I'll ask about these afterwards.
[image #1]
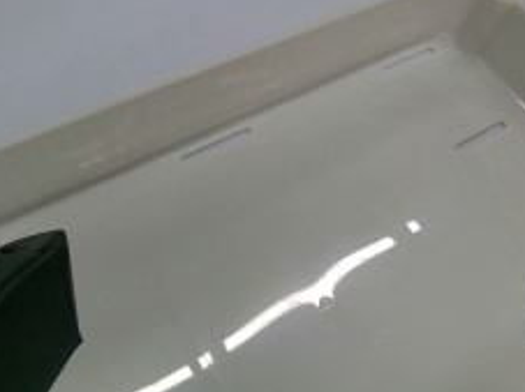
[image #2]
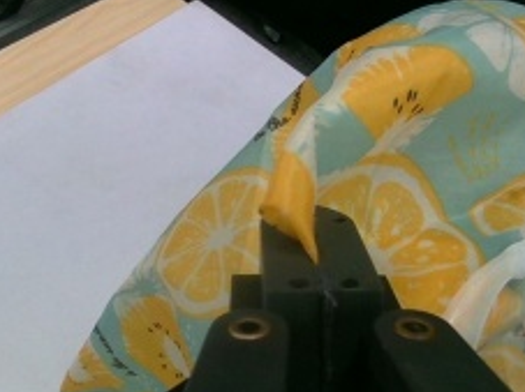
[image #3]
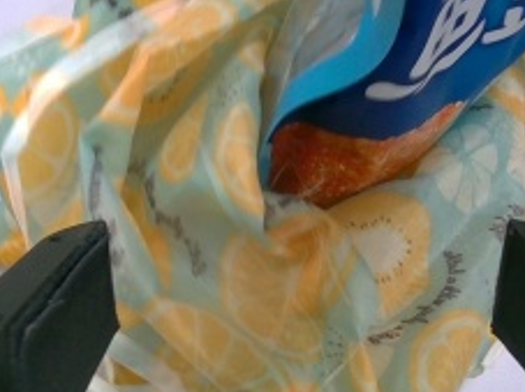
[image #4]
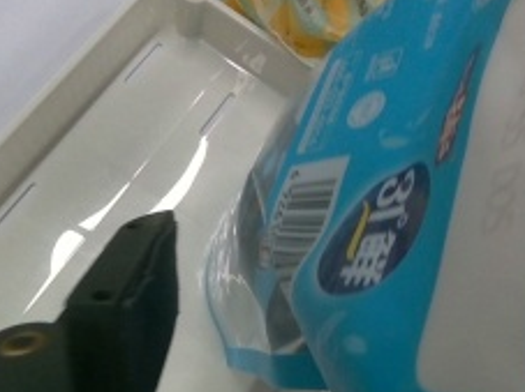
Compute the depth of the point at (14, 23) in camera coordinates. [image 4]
12.0 inches.
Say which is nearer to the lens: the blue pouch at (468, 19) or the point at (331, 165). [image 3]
The blue pouch at (468, 19).
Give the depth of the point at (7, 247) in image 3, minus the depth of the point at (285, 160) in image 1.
-1.6 inches.
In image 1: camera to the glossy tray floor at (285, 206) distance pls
8.5 inches.
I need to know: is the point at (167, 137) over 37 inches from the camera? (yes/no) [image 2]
No.
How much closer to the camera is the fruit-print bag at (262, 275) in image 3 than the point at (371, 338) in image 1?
2.2 inches.
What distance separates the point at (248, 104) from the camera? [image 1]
9.2 inches.
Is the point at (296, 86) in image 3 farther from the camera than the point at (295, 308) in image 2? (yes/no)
Yes.
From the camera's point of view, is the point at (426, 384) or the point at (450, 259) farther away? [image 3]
The point at (450, 259).
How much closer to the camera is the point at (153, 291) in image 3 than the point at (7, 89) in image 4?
6.4 inches.
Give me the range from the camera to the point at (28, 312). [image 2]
12.5 inches.
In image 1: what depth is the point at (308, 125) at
9.4 inches.
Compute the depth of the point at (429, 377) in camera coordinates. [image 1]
7.4 inches.
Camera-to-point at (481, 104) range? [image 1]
10.1 inches.
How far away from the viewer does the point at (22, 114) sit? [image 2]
15.4 inches.
